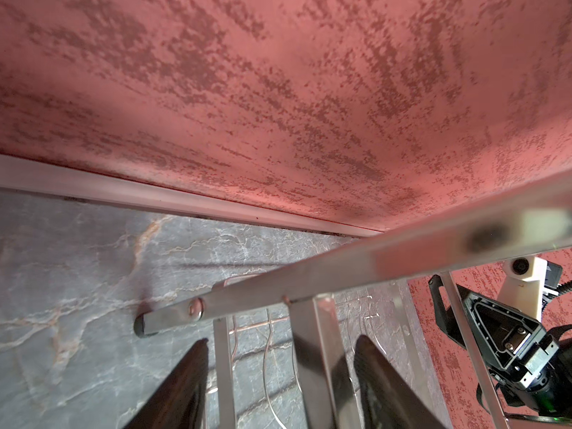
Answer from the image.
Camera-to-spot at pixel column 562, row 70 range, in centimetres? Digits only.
18.2
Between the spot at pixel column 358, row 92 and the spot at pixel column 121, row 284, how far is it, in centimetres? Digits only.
20.5
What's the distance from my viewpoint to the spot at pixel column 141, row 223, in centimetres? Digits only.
18.9
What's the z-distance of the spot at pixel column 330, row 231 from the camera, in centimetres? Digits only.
45.5
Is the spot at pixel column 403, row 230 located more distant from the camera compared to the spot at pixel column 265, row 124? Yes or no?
no
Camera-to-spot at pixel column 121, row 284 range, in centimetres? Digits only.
16.6
